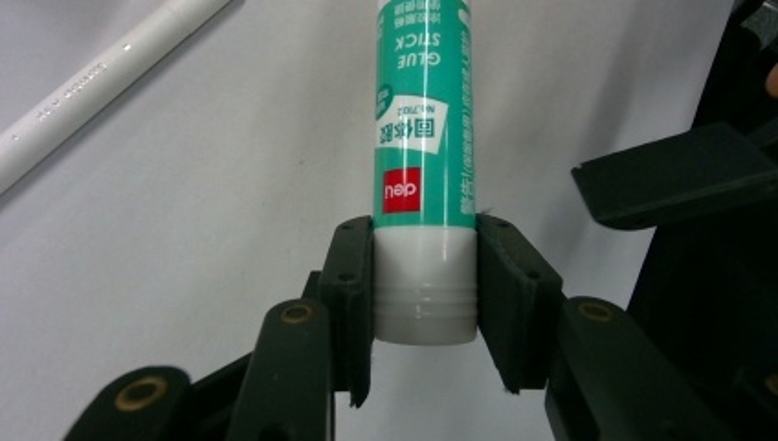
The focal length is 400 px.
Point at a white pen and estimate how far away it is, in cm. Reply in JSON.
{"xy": [68, 107], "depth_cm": 13.8}
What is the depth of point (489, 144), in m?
0.165
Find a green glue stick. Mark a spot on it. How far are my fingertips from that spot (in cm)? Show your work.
Where the fingertips would meet: at (422, 247), depth ≈ 11.4 cm
Green glue stick: at (424, 289), depth ≈ 7.9 cm
Forward = object depth - fingertip depth = 7.9 - 11.4 = -3.5 cm
Right of the fingertips ≈ -0.2 cm
Down from the fingertips ≈ 0.6 cm
Straight-line distance = √(forward² + right² + down²) = √((-3.5)² + (-0.2)² + 0.6²) = 3.6 cm
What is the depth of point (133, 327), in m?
0.142
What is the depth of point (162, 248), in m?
0.146
